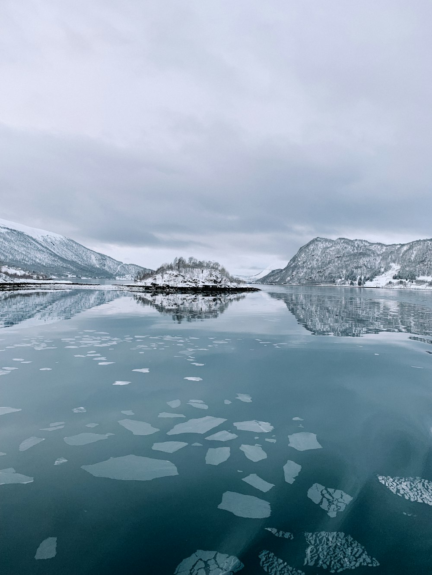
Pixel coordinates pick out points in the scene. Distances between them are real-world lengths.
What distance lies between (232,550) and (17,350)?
603 inches

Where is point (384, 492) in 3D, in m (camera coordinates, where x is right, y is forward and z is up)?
(3.16, 5.57, -3.86)

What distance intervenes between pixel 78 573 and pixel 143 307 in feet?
131

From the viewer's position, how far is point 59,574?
154 inches

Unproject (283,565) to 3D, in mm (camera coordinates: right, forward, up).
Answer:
(923, 4086, -3830)

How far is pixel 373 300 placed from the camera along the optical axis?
238ft

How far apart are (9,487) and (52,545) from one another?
1794mm

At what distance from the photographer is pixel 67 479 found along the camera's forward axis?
5.72 m

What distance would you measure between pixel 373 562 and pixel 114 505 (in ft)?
13.4

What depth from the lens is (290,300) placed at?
66875 mm

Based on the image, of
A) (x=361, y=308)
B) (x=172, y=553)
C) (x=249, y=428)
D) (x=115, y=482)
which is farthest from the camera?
(x=361, y=308)

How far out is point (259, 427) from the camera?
7980 mm

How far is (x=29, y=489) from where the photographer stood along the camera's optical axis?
5.39 m

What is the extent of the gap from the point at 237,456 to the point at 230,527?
1985mm

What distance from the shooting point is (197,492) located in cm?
550

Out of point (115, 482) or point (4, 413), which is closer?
point (115, 482)

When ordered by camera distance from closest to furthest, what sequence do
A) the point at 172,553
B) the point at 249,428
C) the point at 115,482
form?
the point at 172,553
the point at 115,482
the point at 249,428

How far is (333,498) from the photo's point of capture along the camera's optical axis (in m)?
5.42

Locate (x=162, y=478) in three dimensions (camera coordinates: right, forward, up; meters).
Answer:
(-1.06, 5.89, -3.79)

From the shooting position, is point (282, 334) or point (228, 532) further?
point (282, 334)

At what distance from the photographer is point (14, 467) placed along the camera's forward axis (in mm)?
6020

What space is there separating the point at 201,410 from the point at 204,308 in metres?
34.6

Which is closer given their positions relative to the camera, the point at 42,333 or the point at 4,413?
the point at 4,413
